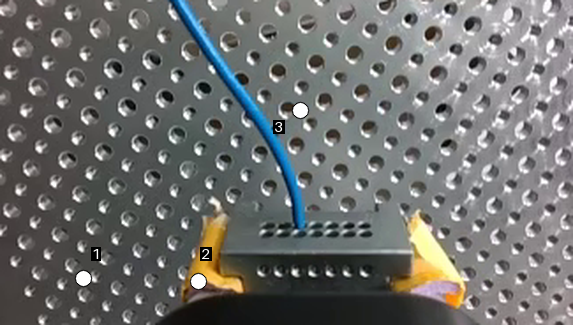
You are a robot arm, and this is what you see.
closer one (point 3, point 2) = point 2
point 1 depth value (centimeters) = 31.3
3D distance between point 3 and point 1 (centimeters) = 16.0
